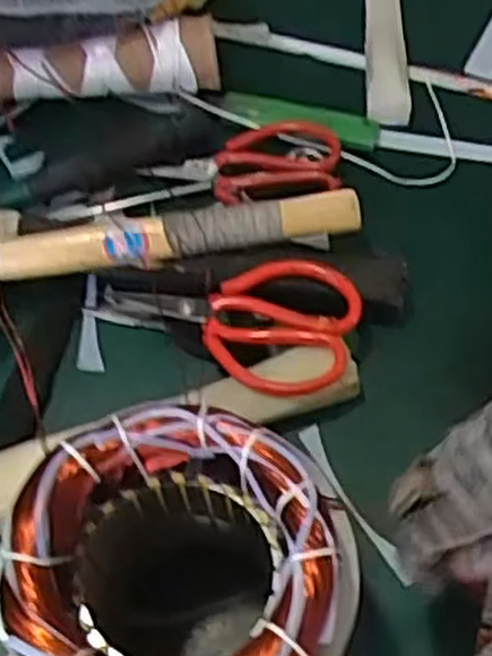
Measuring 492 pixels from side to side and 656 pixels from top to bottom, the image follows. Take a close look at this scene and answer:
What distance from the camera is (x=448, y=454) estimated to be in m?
0.386

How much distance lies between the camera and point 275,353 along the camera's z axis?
57.1 cm

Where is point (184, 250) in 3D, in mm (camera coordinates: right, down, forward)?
(-39, -49, 589)

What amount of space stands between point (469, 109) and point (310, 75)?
0.405ft

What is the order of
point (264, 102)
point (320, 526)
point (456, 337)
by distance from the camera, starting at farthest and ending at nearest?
point (264, 102), point (456, 337), point (320, 526)

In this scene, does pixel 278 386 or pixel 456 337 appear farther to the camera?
pixel 456 337

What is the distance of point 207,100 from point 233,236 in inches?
5.63

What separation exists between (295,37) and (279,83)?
0.051 metres

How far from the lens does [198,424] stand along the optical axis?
14.55 inches

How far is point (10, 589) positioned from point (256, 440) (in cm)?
11.4

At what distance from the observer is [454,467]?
0.378 metres

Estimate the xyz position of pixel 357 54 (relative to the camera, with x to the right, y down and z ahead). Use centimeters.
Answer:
(8.9, -20.9, 71.2)

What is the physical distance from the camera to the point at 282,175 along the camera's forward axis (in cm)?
64.3

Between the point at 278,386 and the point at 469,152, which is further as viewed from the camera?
the point at 469,152

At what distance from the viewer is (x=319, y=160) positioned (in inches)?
25.38

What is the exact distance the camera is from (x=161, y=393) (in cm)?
59.8

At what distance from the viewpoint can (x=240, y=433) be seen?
1.210ft

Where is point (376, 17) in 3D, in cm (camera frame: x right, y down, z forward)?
(10.6, -24.6, 73.9)

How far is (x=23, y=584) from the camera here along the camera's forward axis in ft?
1.119

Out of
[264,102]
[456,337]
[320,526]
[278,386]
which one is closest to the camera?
[320,526]

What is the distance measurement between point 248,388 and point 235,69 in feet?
0.900

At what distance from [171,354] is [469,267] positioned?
0.216 m
